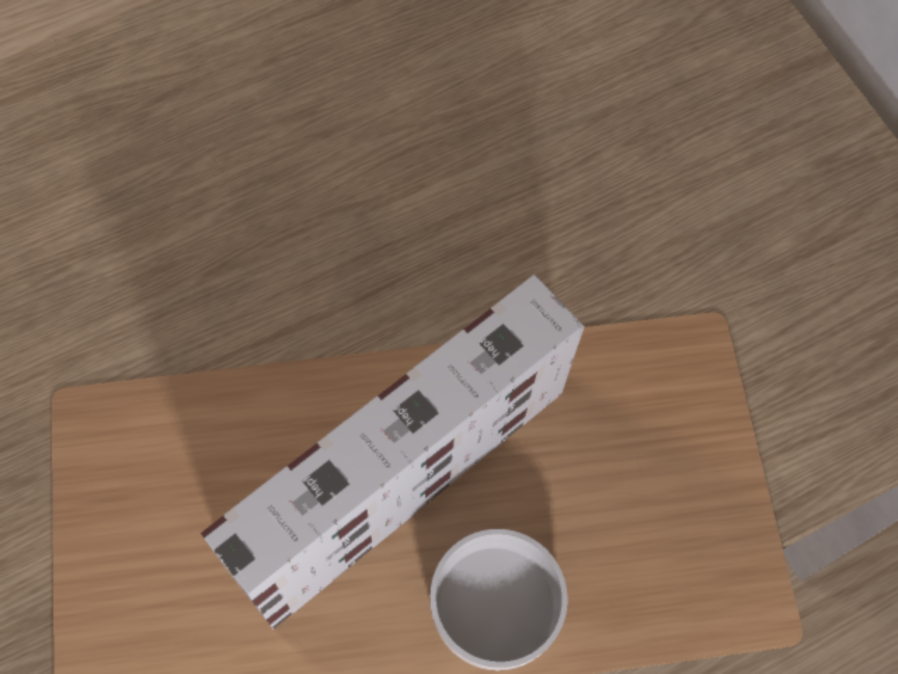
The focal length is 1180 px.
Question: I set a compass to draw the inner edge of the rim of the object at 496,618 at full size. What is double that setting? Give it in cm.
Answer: 8.0

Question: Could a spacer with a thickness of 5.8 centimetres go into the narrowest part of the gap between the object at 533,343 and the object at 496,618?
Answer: no

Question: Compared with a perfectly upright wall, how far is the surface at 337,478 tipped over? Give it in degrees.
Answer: 90

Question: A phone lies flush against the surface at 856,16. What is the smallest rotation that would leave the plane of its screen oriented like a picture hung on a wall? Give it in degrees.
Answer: 0

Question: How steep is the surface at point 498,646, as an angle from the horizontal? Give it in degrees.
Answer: 0

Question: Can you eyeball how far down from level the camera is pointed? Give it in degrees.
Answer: 67

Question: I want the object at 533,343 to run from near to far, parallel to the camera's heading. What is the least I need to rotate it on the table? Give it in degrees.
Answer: 46

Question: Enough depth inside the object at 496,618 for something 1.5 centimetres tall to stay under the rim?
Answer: yes

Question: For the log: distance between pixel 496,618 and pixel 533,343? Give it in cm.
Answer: 18.9

